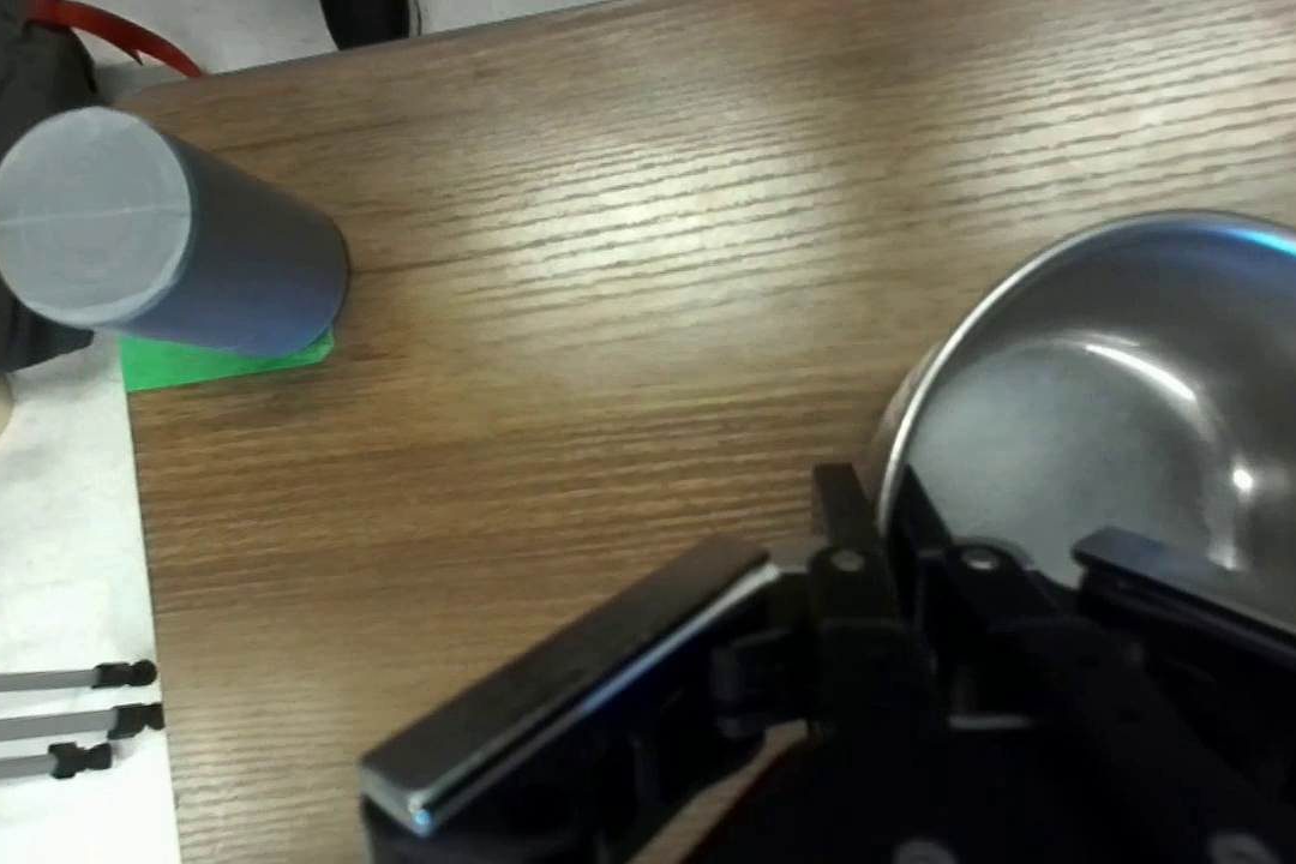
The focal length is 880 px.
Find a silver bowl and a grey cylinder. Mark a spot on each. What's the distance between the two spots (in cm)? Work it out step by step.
Silver bowl: at (1211, 396), depth ≈ 19.5 cm
Grey cylinder: at (178, 239), depth ≈ 17.3 cm
Gap in the image plane ≈ 21.7 cm
Depth gap = 19.5 − 17.3 = 2.2 cm
Distance = √(gap in the image plane² + depth gap²) = √(21.7² + 2.2²) = 21.8 cm
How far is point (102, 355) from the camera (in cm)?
96.4
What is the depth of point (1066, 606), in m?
0.122
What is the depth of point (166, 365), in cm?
23.6
